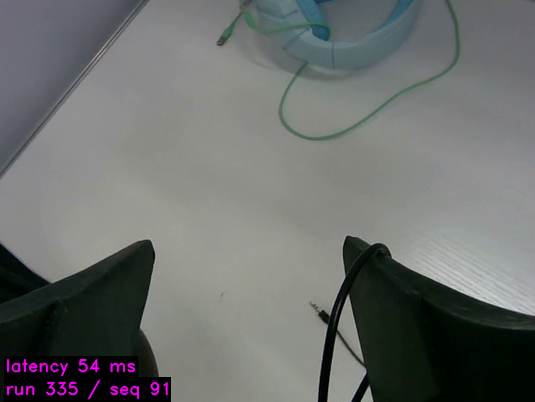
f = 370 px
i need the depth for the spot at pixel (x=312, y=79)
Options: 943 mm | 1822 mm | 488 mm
488 mm
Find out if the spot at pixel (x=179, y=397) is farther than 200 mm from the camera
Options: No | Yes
Yes
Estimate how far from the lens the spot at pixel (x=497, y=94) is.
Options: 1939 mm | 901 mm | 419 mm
419 mm
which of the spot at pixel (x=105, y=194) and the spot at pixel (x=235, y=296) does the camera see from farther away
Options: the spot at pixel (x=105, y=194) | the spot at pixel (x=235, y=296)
the spot at pixel (x=105, y=194)
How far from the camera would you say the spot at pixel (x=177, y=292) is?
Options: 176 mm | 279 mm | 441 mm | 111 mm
441 mm
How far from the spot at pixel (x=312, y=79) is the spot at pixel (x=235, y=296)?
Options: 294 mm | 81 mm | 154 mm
294 mm
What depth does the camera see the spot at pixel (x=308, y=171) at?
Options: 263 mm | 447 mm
447 mm
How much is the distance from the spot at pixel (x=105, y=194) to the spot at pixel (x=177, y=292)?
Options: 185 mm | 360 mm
185 mm
